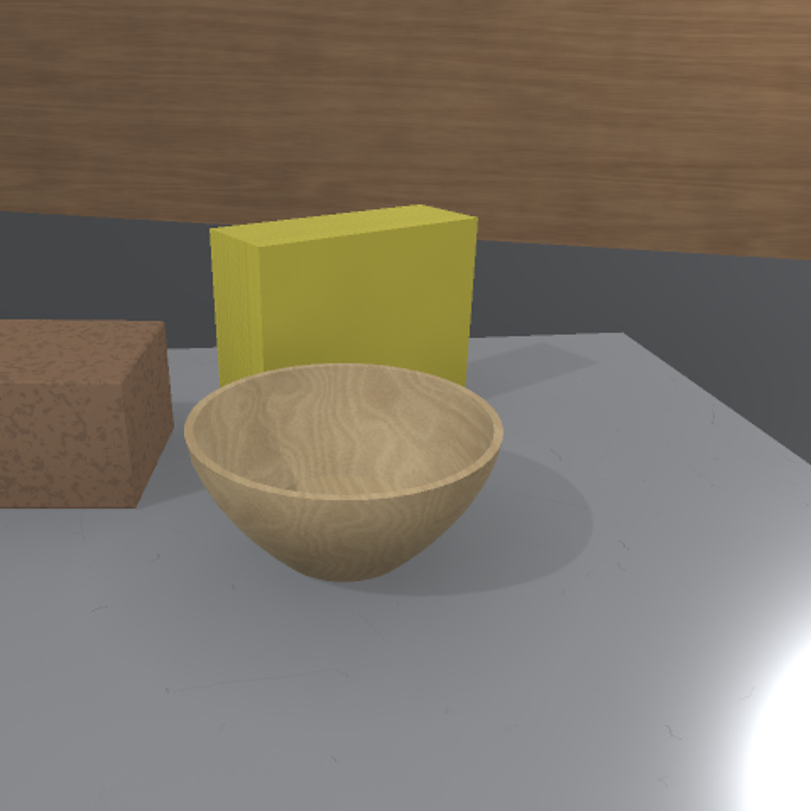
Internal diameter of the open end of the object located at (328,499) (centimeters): 7.9
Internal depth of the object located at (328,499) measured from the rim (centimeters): 3.1
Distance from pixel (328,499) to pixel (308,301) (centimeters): 9.8
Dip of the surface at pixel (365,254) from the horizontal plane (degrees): 90
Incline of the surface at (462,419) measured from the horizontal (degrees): 72
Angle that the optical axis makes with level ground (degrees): 24
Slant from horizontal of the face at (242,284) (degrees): 90
